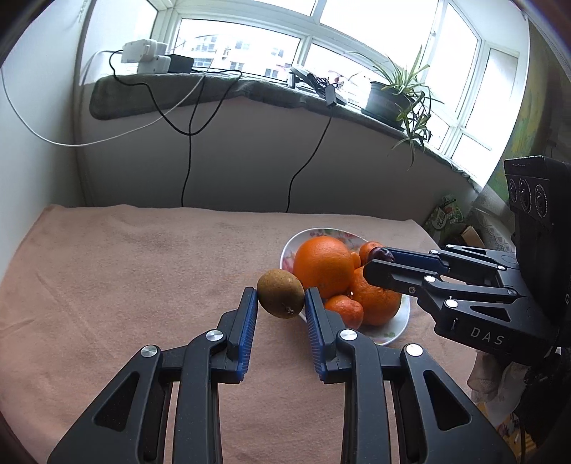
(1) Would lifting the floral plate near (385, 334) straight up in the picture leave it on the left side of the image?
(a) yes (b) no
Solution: b
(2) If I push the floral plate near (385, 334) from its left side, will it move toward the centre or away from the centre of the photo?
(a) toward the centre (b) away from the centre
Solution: b
